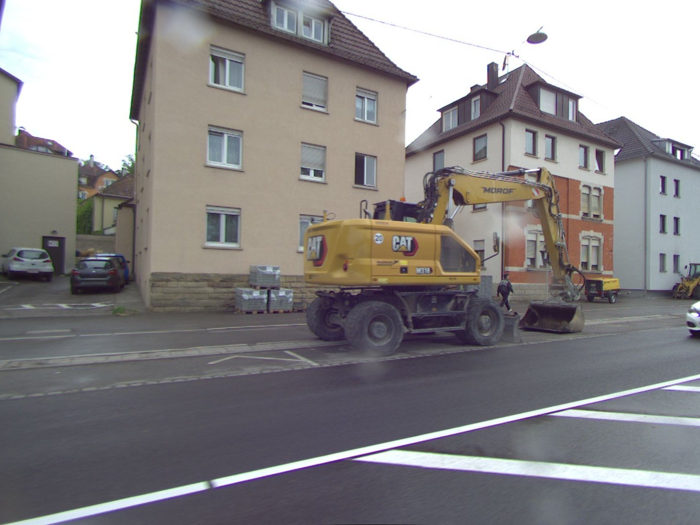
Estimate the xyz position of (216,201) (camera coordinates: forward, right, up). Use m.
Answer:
(15.72, -4.74, 2.11)

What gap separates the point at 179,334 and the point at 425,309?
5.53m

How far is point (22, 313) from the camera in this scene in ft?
42.6

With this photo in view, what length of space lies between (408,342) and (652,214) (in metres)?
30.8

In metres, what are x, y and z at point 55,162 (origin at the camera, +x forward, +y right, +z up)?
(26.54, -17.26, 5.66)

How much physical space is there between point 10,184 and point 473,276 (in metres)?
27.1

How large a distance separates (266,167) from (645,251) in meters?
28.5

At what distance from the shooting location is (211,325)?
36.9ft

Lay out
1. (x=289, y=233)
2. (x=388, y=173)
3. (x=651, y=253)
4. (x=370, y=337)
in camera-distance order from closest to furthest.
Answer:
(x=370, y=337) → (x=289, y=233) → (x=388, y=173) → (x=651, y=253)

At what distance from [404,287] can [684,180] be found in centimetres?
3558

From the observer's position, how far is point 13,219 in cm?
2527

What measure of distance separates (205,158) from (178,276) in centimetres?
415

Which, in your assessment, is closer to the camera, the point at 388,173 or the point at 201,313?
the point at 201,313

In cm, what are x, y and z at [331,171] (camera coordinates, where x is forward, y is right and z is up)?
(1788, -75, 361)

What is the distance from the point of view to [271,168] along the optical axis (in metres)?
16.7

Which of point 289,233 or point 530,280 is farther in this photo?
point 530,280

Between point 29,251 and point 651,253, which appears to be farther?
point 651,253

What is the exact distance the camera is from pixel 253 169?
16.4 metres

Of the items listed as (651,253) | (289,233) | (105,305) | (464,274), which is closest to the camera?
(464,274)

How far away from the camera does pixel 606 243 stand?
2720cm

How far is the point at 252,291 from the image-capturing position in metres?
14.7

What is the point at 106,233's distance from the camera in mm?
34104

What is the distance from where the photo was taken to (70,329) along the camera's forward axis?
1030 centimetres
